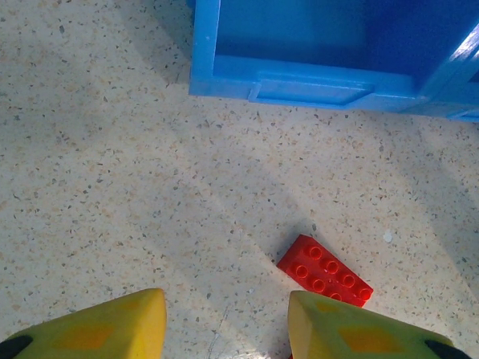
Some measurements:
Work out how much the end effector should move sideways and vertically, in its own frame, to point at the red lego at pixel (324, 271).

right: 69 mm, then down: 77 mm

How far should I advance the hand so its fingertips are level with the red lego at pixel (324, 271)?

105 mm

